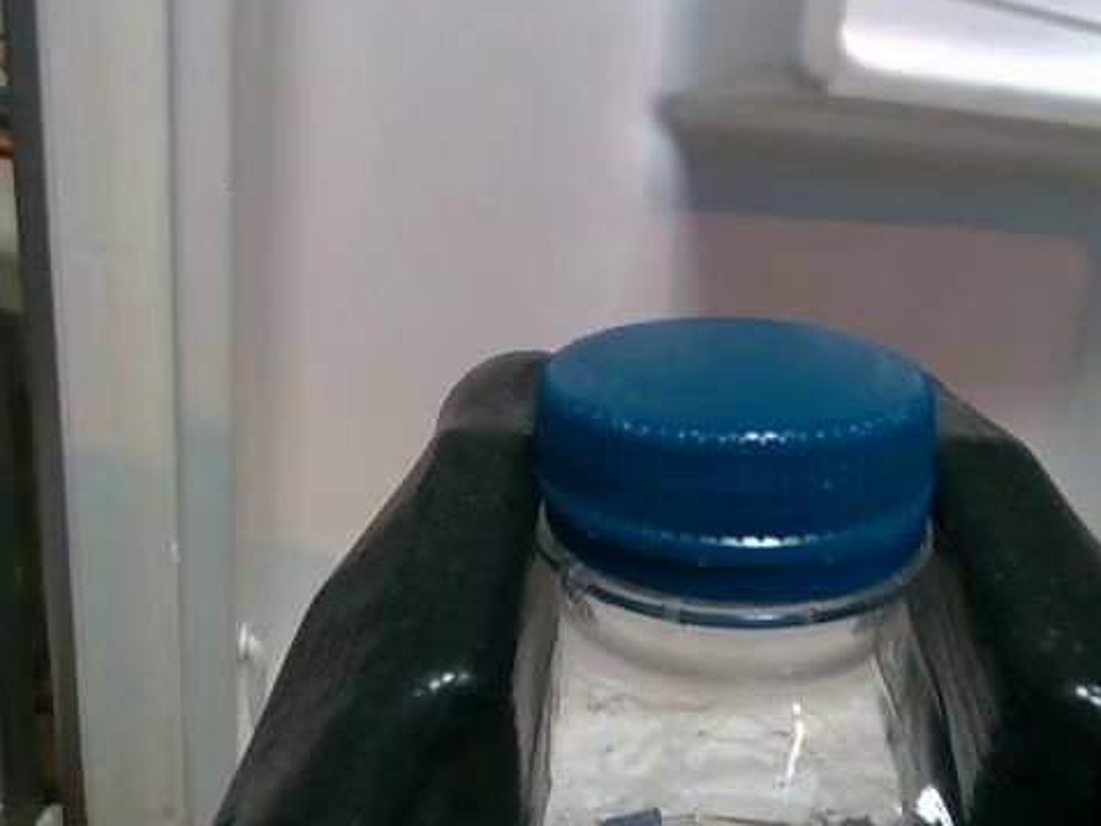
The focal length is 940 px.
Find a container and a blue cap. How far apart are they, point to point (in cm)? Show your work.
Container: at (720, 655), depth: about 6.6 cm
Blue cap: at (729, 459), depth: about 6.1 cm
Difference in the image plane: about 1.5 cm
Depth difference = 6.6 - 6.1 = 0.5 cm
Distance = sqrt(difference in the image plane^2 + depth difference^2) = sqrt(1.5^2 + 0.5^2) = 1.6 cm
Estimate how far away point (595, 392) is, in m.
0.07
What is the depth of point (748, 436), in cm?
6.1
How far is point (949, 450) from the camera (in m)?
0.08
